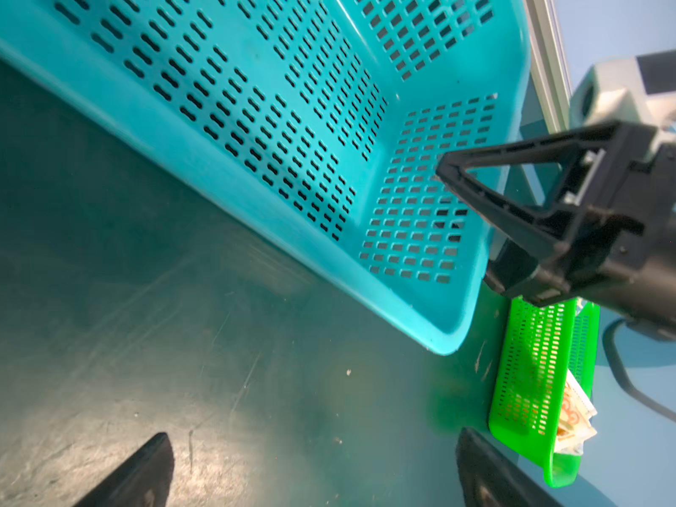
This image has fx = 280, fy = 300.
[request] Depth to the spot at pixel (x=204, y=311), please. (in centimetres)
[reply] Depth: 17.5 centimetres.
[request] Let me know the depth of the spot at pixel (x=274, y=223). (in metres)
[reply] 0.109 metres or so.
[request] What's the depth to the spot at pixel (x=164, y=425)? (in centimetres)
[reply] Maybe 16.0 centimetres.
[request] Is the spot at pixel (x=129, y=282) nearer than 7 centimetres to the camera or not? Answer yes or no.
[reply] No.
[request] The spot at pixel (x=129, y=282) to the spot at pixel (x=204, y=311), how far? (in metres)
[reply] Approximately 0.045 metres.
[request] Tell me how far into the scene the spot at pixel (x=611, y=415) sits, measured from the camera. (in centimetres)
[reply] 60.1 centimetres or so.
